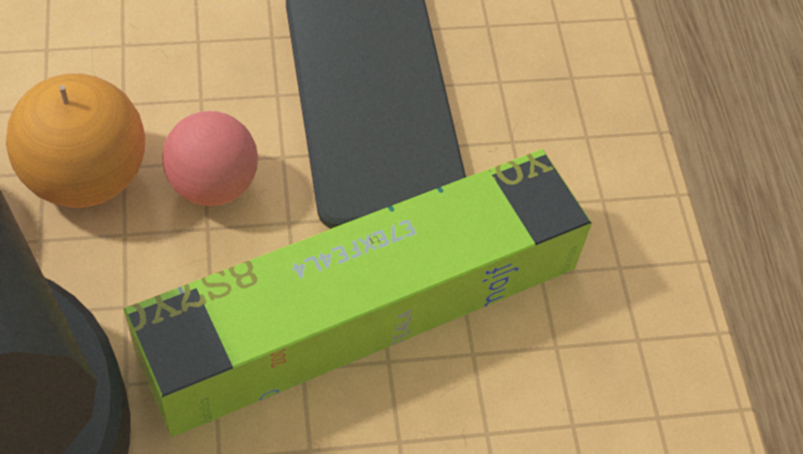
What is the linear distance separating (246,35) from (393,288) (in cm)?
18.7

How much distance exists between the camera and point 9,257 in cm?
38.3

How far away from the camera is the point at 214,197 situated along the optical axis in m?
0.539

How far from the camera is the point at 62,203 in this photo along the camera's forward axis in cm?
53.5

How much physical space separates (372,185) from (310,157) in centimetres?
3.3

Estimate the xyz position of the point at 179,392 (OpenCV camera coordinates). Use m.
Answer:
(-0.086, 0.064, 0.471)

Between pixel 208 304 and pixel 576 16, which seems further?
pixel 576 16

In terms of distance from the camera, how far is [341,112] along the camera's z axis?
0.586 m

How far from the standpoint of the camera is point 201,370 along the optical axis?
18.63 inches

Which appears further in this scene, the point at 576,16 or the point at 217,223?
the point at 576,16

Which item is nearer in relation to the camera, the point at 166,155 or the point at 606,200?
the point at 166,155

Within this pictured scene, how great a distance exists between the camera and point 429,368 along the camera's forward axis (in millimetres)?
526

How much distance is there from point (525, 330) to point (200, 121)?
17.0cm

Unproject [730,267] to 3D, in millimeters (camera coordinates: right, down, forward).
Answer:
(405, 50, 1502)

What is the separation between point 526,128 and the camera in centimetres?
59.8

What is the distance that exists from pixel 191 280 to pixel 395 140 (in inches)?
4.61

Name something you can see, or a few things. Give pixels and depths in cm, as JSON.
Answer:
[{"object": "box", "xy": [354, 289], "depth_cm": 49.7}]

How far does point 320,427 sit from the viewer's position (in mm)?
508
